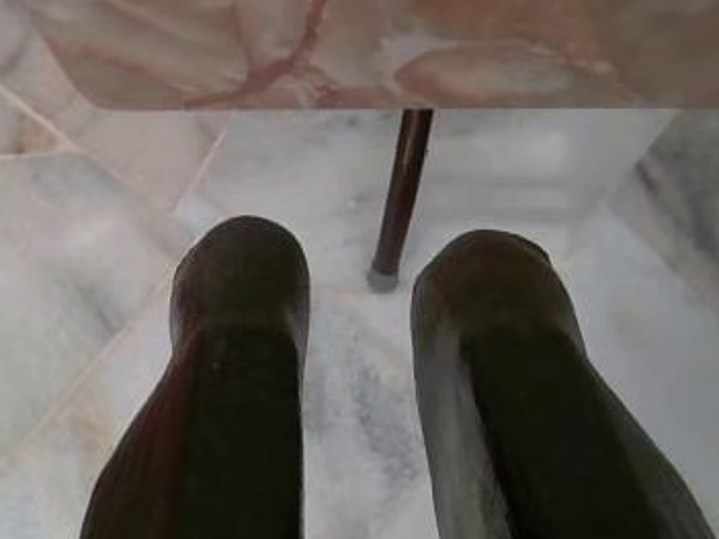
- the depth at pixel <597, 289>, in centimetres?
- 70.0 cm
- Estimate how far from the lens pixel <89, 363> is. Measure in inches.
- 27.0 in
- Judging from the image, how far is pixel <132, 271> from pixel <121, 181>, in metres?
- 0.084 m
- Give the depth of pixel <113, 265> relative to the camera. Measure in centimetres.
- 70.5 cm
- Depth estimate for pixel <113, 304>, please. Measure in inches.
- 27.5 in
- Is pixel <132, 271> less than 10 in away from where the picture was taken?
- no
